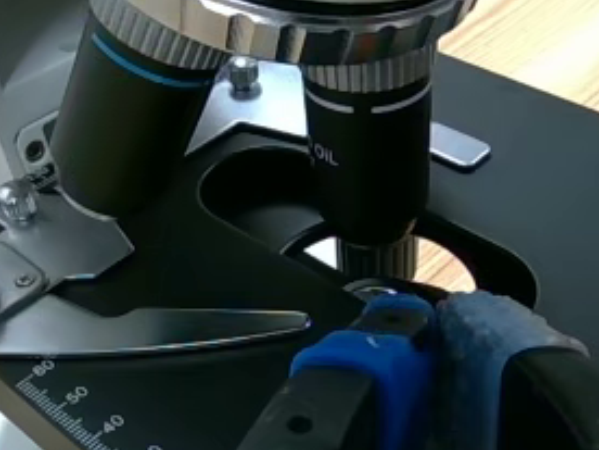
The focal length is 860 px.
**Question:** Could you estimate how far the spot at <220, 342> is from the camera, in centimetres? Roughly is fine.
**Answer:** 15 cm

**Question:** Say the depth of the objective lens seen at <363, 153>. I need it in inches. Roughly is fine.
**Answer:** 6 in

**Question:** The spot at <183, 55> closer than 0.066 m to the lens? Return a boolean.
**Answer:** false

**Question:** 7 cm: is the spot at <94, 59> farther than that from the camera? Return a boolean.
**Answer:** true

